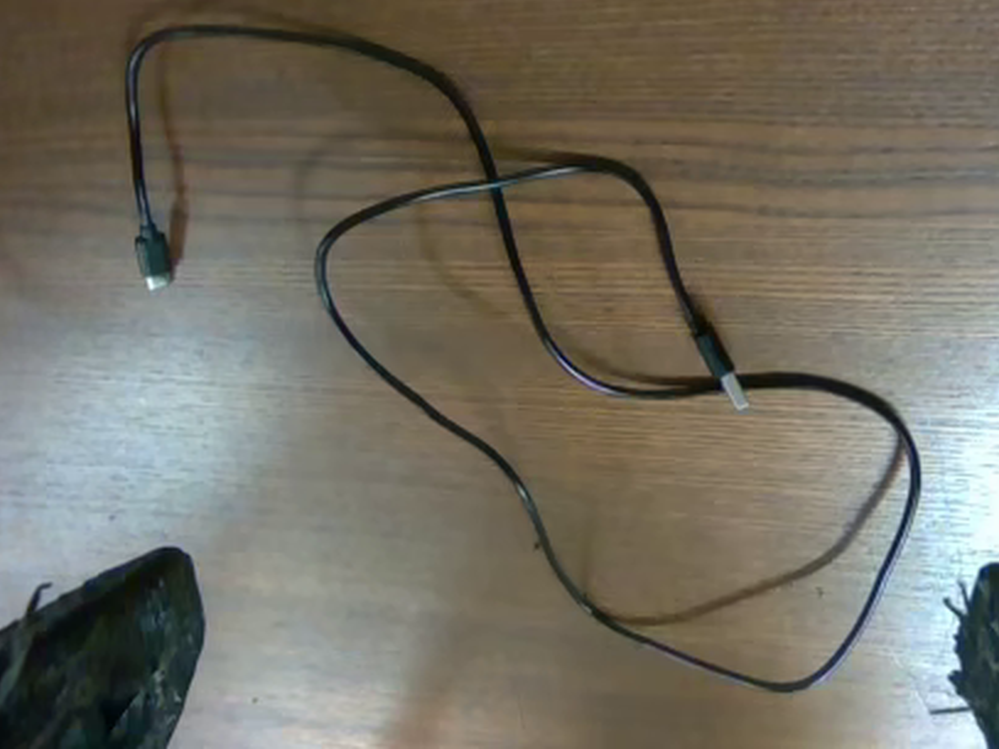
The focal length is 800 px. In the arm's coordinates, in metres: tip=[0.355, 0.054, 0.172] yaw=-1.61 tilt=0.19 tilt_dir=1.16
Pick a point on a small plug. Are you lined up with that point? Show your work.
Small plug: pixel (150, 244)
Going straight down, the gripper lands at: (692, 221)
Gap right in the image: about -0.204 m
Gap up in the image: about -0.019 m
Image right, in the arm's axes = (cos(yaw), sin(yaw)) = (cos(-1.61), sin(-1.61)) = (-0.039, -0.999)
Image up, in the arm's axes = (-sin(yaw), cos(yaw)) = (0.999, -0.039)
Move = gap right * image right + gap up * image up = -0.204 * (-0.039, -0.999) + (-0.019) * (0.999, -0.039) = (-0.011, 0.205) m
New position = tip + move = (0.355, 0.054) + (-0.011, 0.205) = (0.344, 0.259) m
Length of the move = sqrt((-0.011)^2 + 0.205^2) = 0.205 m
Lined up (within 0.02 m)? 0.205 >= 0.02, so no
